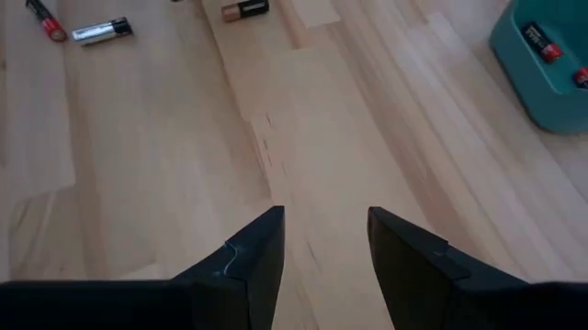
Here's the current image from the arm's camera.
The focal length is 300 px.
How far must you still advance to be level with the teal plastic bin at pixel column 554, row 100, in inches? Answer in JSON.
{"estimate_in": 6.5}
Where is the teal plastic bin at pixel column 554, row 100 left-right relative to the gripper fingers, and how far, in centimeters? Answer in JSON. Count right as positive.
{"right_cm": 21.3}
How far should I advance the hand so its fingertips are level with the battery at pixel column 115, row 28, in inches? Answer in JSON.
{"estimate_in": 8.4}
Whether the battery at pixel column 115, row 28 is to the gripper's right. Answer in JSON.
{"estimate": false}
